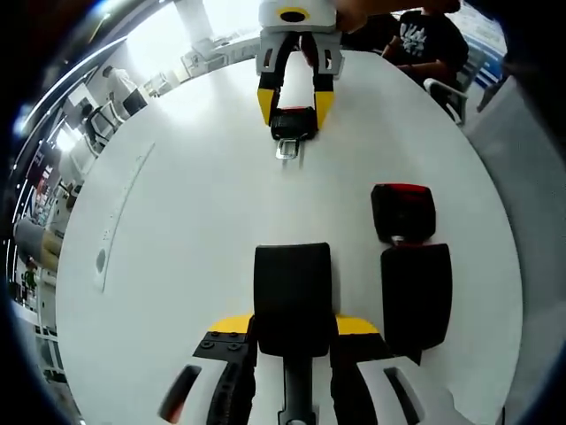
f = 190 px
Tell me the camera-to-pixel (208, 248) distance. Close to 0.155 metres.
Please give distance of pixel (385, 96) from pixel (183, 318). Roughly 0.393 metres in a straight line.
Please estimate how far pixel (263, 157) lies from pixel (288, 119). 0.052 metres or so.
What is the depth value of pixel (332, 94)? The depth is 0.167 metres.
